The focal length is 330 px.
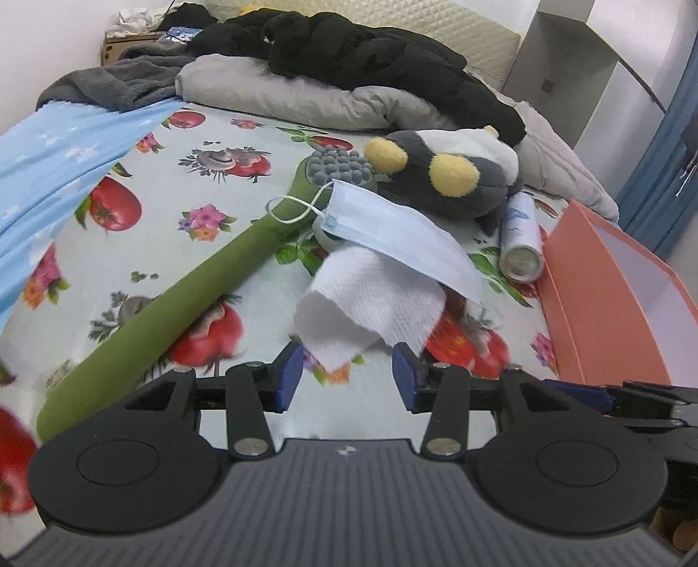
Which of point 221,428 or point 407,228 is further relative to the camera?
point 407,228

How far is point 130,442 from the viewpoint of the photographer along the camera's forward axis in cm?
5.2

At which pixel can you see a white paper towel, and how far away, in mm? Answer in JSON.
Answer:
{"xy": [371, 297], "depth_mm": 250}

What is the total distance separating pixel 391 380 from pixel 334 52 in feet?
2.037

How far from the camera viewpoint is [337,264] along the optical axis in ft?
0.781

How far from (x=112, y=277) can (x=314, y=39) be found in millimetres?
579

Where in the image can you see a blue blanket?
(52, 165)

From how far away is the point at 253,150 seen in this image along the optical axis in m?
0.433

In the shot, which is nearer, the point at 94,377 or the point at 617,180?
the point at 94,377

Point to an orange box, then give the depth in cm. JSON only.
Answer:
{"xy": [610, 297], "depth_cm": 24.8}

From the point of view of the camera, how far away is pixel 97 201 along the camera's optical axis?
243mm

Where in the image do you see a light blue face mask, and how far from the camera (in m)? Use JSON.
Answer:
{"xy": [401, 236], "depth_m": 0.271}

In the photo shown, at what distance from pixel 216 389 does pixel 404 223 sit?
22.8 centimetres

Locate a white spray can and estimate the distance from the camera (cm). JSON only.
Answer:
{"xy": [519, 244], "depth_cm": 36.9}

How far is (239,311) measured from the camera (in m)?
0.250

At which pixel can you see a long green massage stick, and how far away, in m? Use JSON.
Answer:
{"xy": [175, 305], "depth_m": 0.208}

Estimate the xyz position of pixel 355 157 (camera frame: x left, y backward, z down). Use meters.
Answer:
(-0.008, -0.391, -0.145)

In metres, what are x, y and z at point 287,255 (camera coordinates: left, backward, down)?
(0.059, -0.310, -0.017)

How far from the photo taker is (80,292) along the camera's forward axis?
0.640 feet

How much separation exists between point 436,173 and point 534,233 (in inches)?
6.66

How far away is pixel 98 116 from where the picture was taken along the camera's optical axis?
0.419 metres

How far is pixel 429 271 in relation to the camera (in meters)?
0.264
